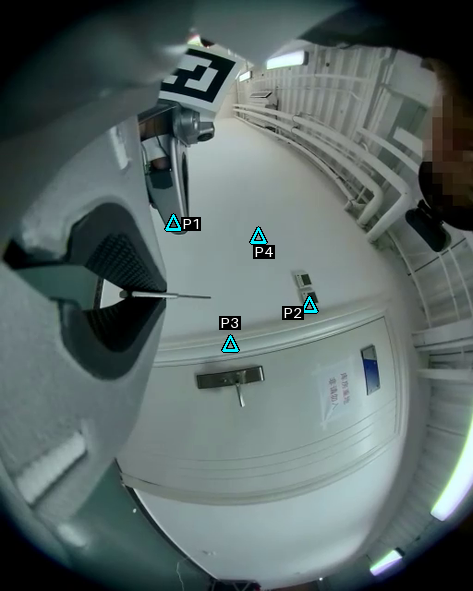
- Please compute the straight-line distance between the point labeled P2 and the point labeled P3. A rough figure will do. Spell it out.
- Forty-seven centimetres
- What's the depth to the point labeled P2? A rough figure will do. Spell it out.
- Seventy centimetres
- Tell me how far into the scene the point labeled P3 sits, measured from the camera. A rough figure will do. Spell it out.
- Sixty-six centimetres
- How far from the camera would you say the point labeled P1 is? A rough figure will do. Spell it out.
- Fourteen centimetres
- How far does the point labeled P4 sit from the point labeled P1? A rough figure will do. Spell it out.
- Eighty-one centimetres
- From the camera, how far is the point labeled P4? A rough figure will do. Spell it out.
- Eighty-six centimetres
